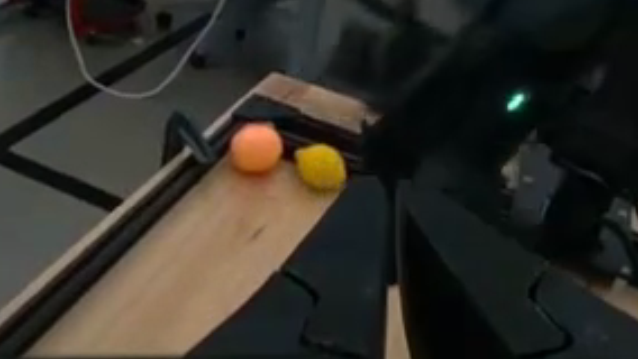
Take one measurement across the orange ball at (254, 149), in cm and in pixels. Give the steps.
Actual size ≈ 5.7 cm
Edge pixels: (228, 149), (284, 149)
Apparent size = 284 - 228 = 56 px
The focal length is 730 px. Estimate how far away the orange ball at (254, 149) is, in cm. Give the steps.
Distance from the camera = focal length · actual size / apparent size = 730 · 5.7 / 56 = 74.3 cm
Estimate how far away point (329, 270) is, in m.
0.075
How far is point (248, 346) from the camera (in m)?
0.060
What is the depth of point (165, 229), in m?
0.655
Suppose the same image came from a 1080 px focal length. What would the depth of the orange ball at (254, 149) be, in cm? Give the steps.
Distance from the camera = focal length · actual size / apparent size = 1080 · 5.7 / 56 = 109.9 cm
